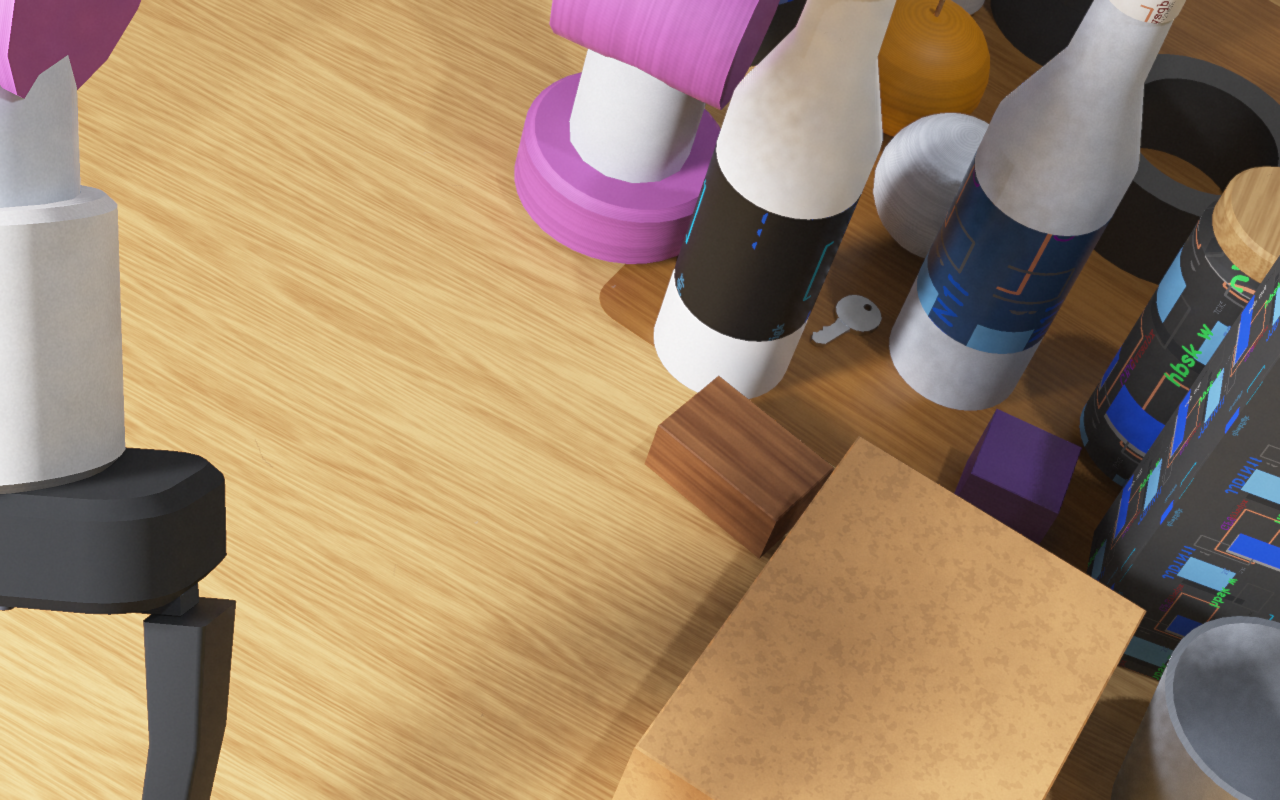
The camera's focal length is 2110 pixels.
For this image, is the camera closer to the surface at 803,786 or not, when compared with the surface at 708,295? Yes.
What is the direct line distance between the block located at 737,465 and the key located at 849,320? 12.4 cm.
what is distance of the block located at 737,465 to the camera 83.7 cm.
How far into the scene is the key located at 849,320, counting from the camera? 93.1 cm.
The surface at 176,402 or the surface at 811,662, farther from camera? The surface at 176,402.
From the surface at 927,692, how far is the surface at 166,127? 42.4 cm.
What distance is the surface at 927,692 from the camera at? 72.7 cm.
Tell me how far into the scene the surface at 589,188 sits, measured from the camera. 90.2 cm.
